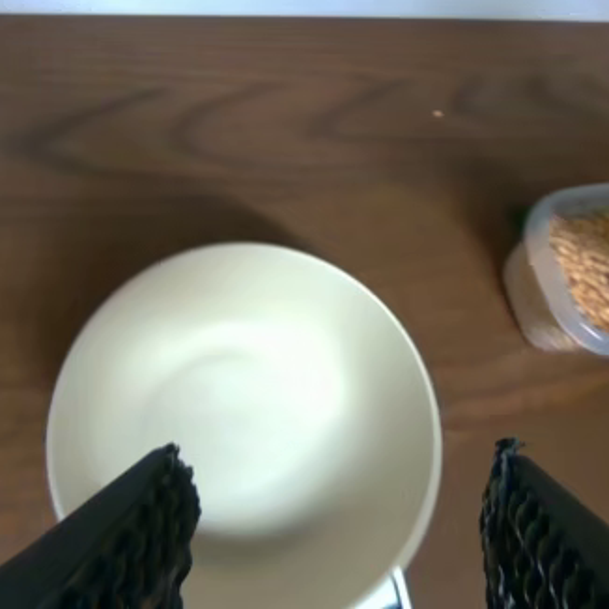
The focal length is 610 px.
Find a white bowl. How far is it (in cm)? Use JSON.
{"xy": [241, 357], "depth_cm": 32.6}
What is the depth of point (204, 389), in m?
0.316
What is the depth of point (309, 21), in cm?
49.2
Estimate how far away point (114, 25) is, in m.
0.426
